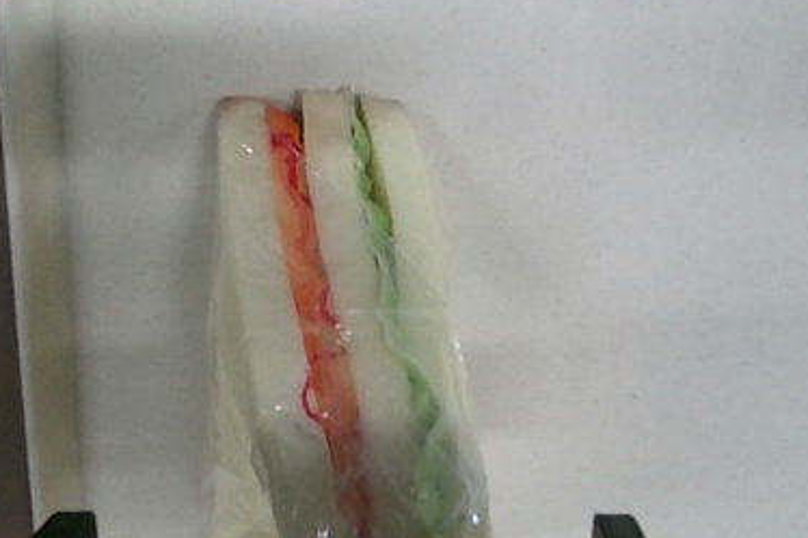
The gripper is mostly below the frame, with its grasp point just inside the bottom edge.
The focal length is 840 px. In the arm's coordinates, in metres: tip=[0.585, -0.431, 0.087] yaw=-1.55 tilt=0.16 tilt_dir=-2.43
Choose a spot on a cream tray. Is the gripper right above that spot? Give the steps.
Cream tray: at (755, 163)
Where the gripper would land: (352, 525)
Gap right in the image ≈ 0.120 m
Gap up in the image ≈ 0.054 m
Image right, in the arm's axes = (cos(yaw), sin(yaw)) = (cos(-1.55), sin(-1.55)) = (0.021, -1.000)
Image up, in the arm's axes = (-sin(yaw), cos(yaw)) = (1.000, 0.021)
Move = gap right × image right + gap up × image up = 0.120 × (0.021, -1.000) + 0.054 × (1.000, 0.021) = (0.057, -0.119) m
Target = tip + move = (0.585, -0.431) + (0.057, -0.119) = (0.642, -0.550) m
Distance to move = √(0.057² + (-0.119)²) = 0.132 m
Lined up (within 0.02 m)? 0.132 ≥ 0.02, so no
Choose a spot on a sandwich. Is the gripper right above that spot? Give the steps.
Sandwich: at (344, 441)
Where the gripper would land: (352, 525)
Gap right in the image ≈ -0.002 m
Gap up in the image ≈ 0.021 m
Image right, in the arm's axes = (cos(yaw), sin(yaw)) = (cos(-1.55), sin(-1.55)) = (0.021, -1.000)
Image up, in the arm's axes = (-sin(yaw), cos(yaw)) = (1.000, 0.021)
Move = gap right × image right + gap up × image up = -0.002 × (0.021, -1.000) + 0.021 × (1.000, 0.021) = (0.021, 0.002) m
Target = tip + move = (0.585, -0.431) + (0.021, 0.002) = (0.606, -0.429) m
Distance to move = √(0.021² + 0.002²) = 0.021 m
Lined up (within 0.02 m)? 0.021 ≥ 0.02, so no
